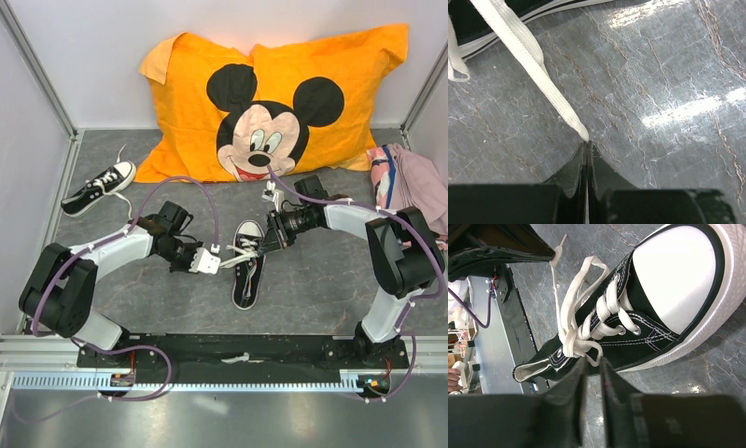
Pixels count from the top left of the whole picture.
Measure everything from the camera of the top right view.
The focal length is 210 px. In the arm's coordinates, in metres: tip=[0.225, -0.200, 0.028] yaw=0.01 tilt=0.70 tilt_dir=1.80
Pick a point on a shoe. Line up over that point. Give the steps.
Shoe: at (495, 12)
Where the gripper would land: (592, 138)
Offset right in the picture: about -0.047 m
Offset up in the picture: about 0.083 m
Picture right, in the arm's axes = (cos(yaw), sin(yaw)) = (cos(0.01), sin(0.01)) = (1.000, 0.010)
Picture up, in the arm's axes = (-sin(yaw), cos(yaw)) = (-0.010, 1.000)
Move = offset right * picture right + offset up * picture up = -0.047 * (1.000, 0.010) + 0.083 * (-0.010, 1.000) = (-0.048, 0.083) m
Target = tip + move = (0.225, -0.200) + (-0.048, 0.083) = (0.177, -0.117) m
Distance to move = sqrt((-0.048)^2 + 0.083^2) = 0.096 m
Already lined up (within 0.02 m)? 0.096 >= 0.02, so no
